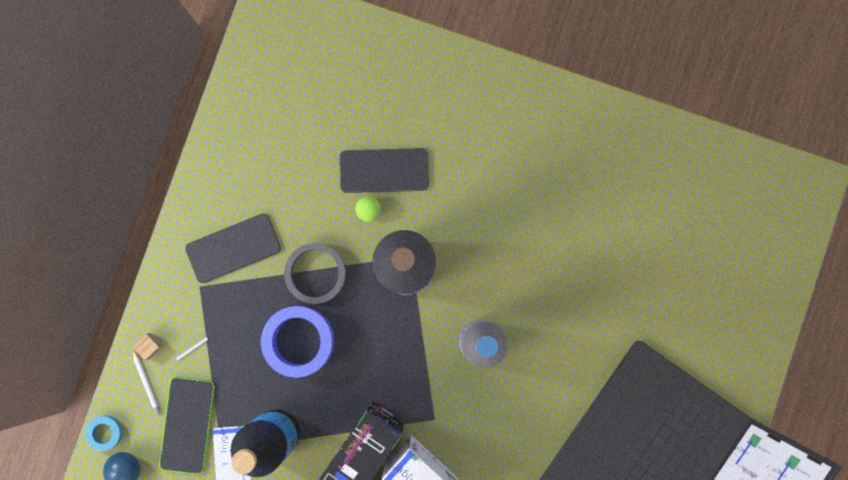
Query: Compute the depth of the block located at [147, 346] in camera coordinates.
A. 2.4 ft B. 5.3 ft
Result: B
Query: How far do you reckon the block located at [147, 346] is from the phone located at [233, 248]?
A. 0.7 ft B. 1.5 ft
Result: A
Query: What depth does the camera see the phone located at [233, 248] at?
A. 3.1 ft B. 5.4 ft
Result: B
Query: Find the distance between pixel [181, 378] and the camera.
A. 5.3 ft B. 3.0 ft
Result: A
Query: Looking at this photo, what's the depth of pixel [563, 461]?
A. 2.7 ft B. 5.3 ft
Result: B
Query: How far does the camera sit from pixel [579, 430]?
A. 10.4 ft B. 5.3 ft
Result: B
